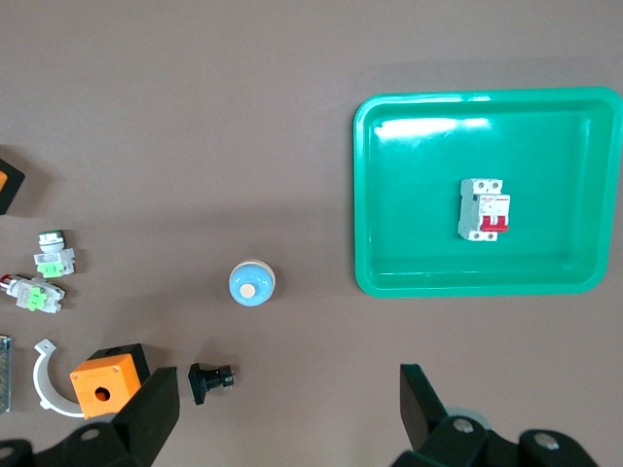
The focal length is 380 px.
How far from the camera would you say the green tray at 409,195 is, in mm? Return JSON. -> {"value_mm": 512}
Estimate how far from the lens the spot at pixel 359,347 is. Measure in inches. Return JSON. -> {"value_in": 22.0}
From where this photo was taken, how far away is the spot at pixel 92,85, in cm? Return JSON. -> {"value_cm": 49.4}
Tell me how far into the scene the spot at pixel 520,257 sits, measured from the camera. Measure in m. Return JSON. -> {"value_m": 0.525}
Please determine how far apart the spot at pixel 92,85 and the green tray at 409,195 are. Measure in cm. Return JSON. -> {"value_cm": 44.6}
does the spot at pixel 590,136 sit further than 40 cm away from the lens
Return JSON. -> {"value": true}
